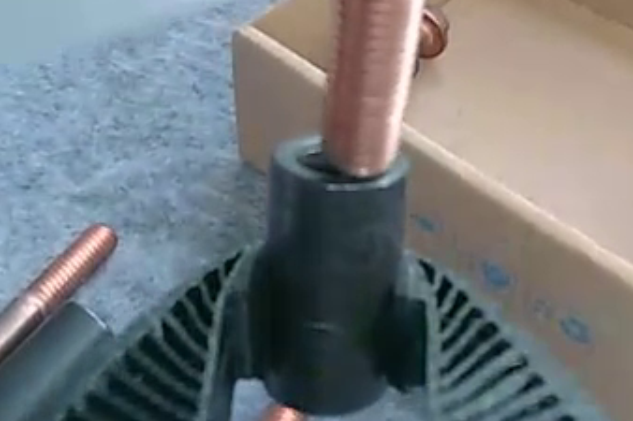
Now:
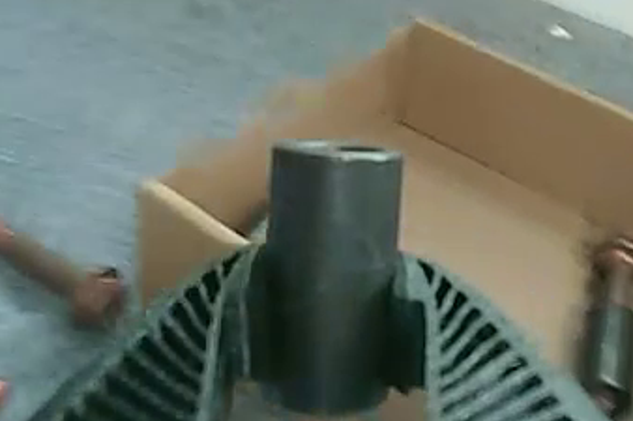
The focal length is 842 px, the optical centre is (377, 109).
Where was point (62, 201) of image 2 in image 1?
[158, 54]
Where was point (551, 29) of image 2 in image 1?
out of view
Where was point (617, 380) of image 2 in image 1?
out of view
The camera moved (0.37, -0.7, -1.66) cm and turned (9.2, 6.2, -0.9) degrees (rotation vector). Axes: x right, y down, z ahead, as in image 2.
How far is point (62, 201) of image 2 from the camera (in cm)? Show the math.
In image 1: (158, 54)
Lens distortion: small
Without the rotation = (158, 54) rotated by (-9.2, -6.2, 0.9) degrees = (57, 186)
Disparity in y = 186 - 201 = -15 px
Pixels from centre = 186 - 109 = 77 px
Depth = (focal length * move down - pixels from centre * move ahead) / disparity = (842 * (-0.7) - 77 * (-1.66)) / (-15) = (-589.4 - (-127.82)) / (-15) = -461.58 / (-15) = 30.8 cm
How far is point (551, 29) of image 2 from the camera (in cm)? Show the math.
In image 1: out of view, so can't triangulate
Estimated depth ≈ 47.7 cm
